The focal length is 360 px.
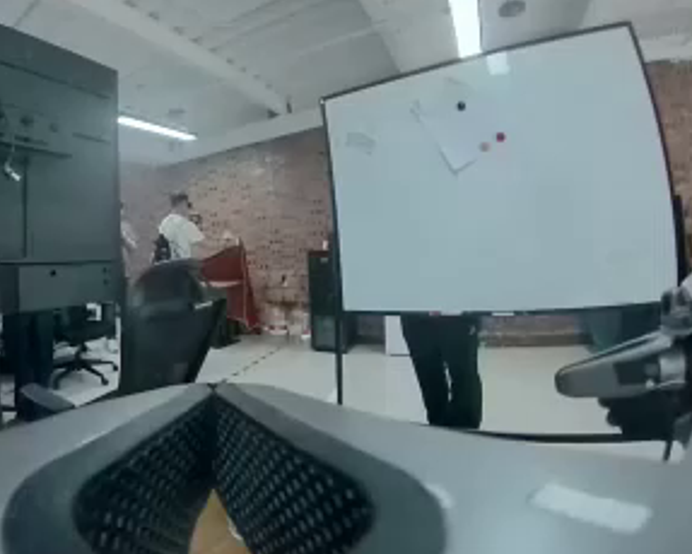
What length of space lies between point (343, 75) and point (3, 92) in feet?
12.277

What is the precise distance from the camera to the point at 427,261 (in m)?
1.346

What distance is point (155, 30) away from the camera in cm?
210.1

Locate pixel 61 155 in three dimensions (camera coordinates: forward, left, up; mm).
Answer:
(567, 581, 246)

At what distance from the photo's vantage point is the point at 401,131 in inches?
51.93

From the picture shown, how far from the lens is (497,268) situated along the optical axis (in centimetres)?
127.6

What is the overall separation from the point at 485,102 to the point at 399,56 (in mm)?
2572

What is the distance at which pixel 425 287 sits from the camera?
1359 mm

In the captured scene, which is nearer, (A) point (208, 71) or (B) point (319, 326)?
(A) point (208, 71)

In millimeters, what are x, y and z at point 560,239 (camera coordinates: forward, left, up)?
(1207, -713, 102)

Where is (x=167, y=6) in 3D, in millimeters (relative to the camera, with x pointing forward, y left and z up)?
(1967, 1189, 1998)

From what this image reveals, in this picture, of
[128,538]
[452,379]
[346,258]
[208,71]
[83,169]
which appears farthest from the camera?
[208,71]

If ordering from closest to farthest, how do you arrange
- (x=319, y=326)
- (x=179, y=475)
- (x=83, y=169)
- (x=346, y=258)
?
1. (x=179, y=475)
2. (x=83, y=169)
3. (x=346, y=258)
4. (x=319, y=326)

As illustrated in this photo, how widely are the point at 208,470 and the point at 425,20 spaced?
3.618 meters

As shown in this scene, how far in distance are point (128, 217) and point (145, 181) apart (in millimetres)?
526

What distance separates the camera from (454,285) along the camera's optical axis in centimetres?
132.6

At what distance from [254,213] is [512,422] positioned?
127.38 inches

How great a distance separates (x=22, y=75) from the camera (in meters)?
0.505

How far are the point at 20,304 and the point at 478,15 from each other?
2972mm

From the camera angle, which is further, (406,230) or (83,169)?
(406,230)

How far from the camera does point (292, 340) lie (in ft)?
13.402

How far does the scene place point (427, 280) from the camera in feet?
4.437

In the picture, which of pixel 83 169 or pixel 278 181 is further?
pixel 278 181
